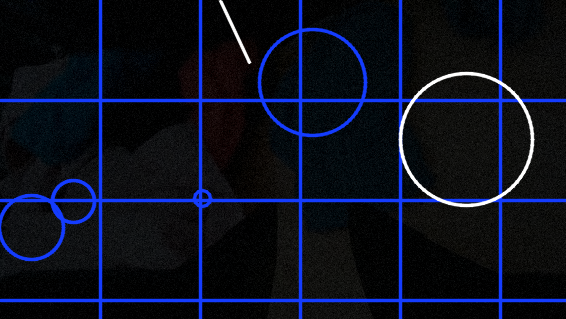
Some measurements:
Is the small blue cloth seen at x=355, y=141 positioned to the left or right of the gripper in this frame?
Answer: Looks like right.
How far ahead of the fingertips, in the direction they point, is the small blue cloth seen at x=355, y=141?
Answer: That'd be 6.9 cm.
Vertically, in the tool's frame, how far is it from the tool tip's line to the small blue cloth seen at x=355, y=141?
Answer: Go 0.6 cm up.
